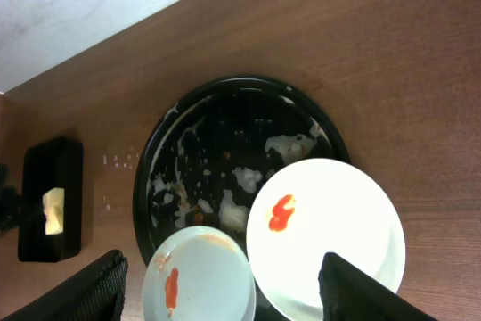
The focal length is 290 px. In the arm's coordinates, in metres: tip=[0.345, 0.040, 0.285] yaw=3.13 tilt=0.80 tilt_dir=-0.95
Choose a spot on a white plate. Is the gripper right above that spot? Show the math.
White plate: at (330, 236)
Spot straight below the gripper: (349, 230)
Gap right in the picture ~ -0.022 m
Gap up in the picture ~ -0.008 m
Picture right, in the arm's axes = (cos(yaw), sin(yaw)) = (cos(3.13), sin(3.13)) = (-1.000, 0.012)
Picture up, in the arm's axes = (-sin(yaw), cos(yaw)) = (-0.012, -1.000)
Move = gap right * picture right + gap up * picture up = -0.022 * (-1.000, 0.012) + (-0.008) * (-0.012, -1.000) = (0.022, 0.008) m
Target = tip + move = (0.345, 0.040) + (0.022, 0.008) = (0.367, 0.048) m
Length of the move = sqrt(0.022**2 + 0.008**2) = 0.023 m
Lined up (within 0.02 m)? 0.023 >= 0.02, so no
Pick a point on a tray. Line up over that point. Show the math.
Tray: at (148, 178)
Spot straight below the gripper: (349, 230)
Gap right in the picture ~ -0.333 m
Gap up in the picture ~ 0.079 m
Picture right, in the arm's axes = (cos(yaw), sin(yaw)) = (cos(3.13), sin(3.13)) = (-1.000, 0.012)
Picture up, in the arm's axes = (-sin(yaw), cos(yaw)) = (-0.012, -1.000)
Move = gap right * picture right + gap up * picture up = -0.333 * (-1.000, 0.012) + 0.079 * (-0.012, -1.000) = (0.332, -0.083) m
Target = tip + move = (0.345, 0.040) + (0.332, -0.083) = (0.677, -0.043) m
Length of the move = sqrt(0.332**2 + (-0.083)**2) = 0.342 m
Lined up already (within 0.02 m)? 0.342 >= 0.02, so no
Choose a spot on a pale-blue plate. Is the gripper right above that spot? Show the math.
Pale-blue plate: at (201, 281)
Spot straight below the gripper: (349, 230)
Gap right in the picture ~ -0.208 m
Gap up in the picture ~ -0.080 m
Picture right, in the arm's axes = (cos(yaw), sin(yaw)) = (cos(3.13), sin(3.13)) = (-1.000, 0.012)
Picture up, in the arm's axes = (-sin(yaw), cos(yaw)) = (-0.012, -1.000)
Move = gap right * picture right + gap up * picture up = -0.208 * (-1.000, 0.012) + (-0.080) * (-0.012, -1.000) = (0.209, 0.078) m
Target = tip + move = (0.345, 0.040) + (0.209, 0.078) = (0.554, 0.118) m
Length of the move = sqrt(0.209**2 + 0.078**2) = 0.223 m
Lined up (within 0.02 m)? 0.223 >= 0.02, so no
